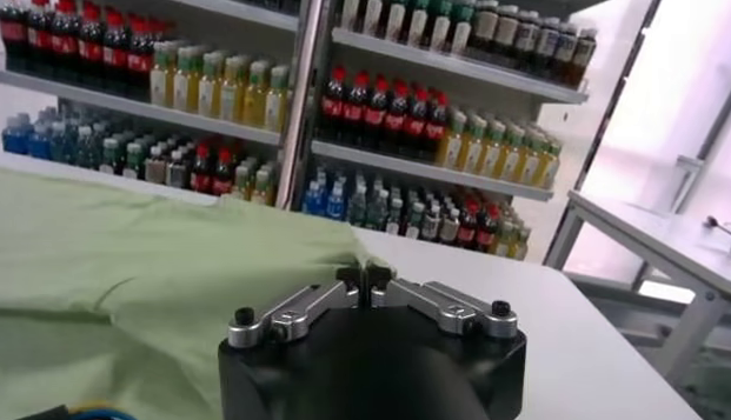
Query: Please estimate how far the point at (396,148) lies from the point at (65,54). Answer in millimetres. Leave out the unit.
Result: 1066
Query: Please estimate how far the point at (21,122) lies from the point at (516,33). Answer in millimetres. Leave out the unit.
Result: 1642
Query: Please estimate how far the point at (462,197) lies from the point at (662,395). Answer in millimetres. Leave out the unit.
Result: 1205
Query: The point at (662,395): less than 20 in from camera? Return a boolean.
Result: true
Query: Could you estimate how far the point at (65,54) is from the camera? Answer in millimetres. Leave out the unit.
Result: 1188
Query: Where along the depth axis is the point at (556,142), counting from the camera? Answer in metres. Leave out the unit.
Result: 1.321
